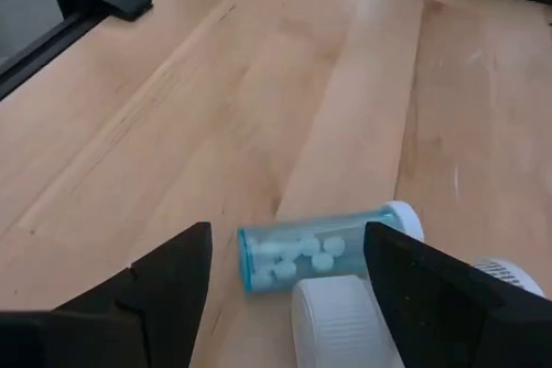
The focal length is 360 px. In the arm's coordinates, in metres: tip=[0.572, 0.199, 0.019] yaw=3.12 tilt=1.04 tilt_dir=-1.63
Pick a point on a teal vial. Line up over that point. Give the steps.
Teal vial: at (315, 252)
Where the gripper would land: (287, 250)
Offset right in the image ≈ 0.009 m
Offset up in the image ≈ 0.000 m
Image right, in the arm's axes = (cos(yaw), sin(yaw)) = (cos(3.12), sin(3.12)) = (-1.000, 0.022)
Image up, in the arm's axes = (-sin(yaw), cos(yaw)) = (-0.022, -1.000)
Move = offset right * image right + offset up * image up = 0.009 * (-1.000, 0.022) + 0.000 * (-0.022, -1.000) = (-0.009, 0.000) m
Target = tip + move = (0.572, 0.199) + (-0.009, 0.000) = (0.563, 0.199) m
Length of the move = sqrt((-0.009)^2 + 0.000^2) = 0.009 m
Lined up already (within 0.02 m)? 0.009 < 0.02, so yes
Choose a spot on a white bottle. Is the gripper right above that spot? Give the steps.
White bottle: at (342, 325)
Where the gripper would land: (287, 250)
Offset right in the image ≈ 0.012 m
Offset up in the image ≈ -0.026 m
Image right, in the arm's axes = (cos(yaw), sin(yaw)) = (cos(3.12), sin(3.12)) = (-1.000, 0.022)
Image up, in the arm's axes = (-sin(yaw), cos(yaw)) = (-0.022, -1.000)
Move = offset right * image right + offset up * image up = 0.012 * (-1.000, 0.022) + (-0.026) * (-0.022, -1.000) = (-0.011, 0.026) m
Target = tip + move = (0.572, 0.199) + (-0.011, 0.026) = (0.561, 0.225) m
Length of the move = sqrt((-0.011)^2 + 0.026^2) = 0.028 m
Lined up (within 0.02 m)? 0.028 >= 0.02, so no
